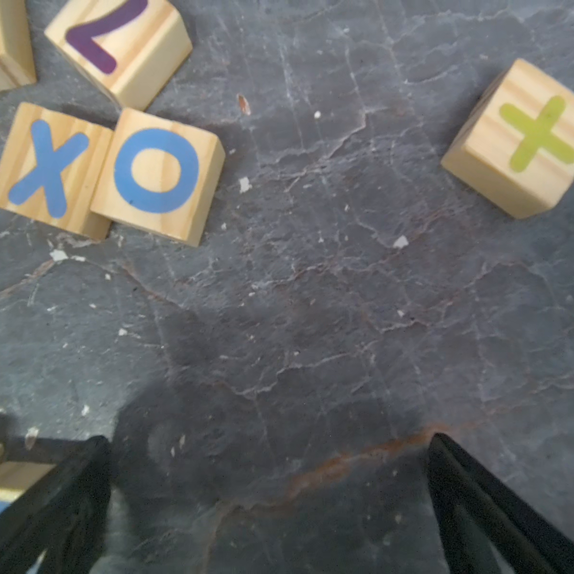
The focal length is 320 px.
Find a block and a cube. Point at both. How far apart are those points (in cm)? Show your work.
Block: pixel (524, 144), depth ≈ 8.9 cm
Cube: pixel (163, 164), depth ≈ 9.2 cm
Gap in the image plane ≈ 10.1 cm
Depth gap = 9.2 - 8.9 = 0.3 cm
Straight-line distance = √(gap in the image plane² + depth gap²) = √(10.1² + 0.3²) = 10.1 cm
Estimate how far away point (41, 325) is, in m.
0.104
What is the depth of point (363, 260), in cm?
10.2
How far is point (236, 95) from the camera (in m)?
0.108
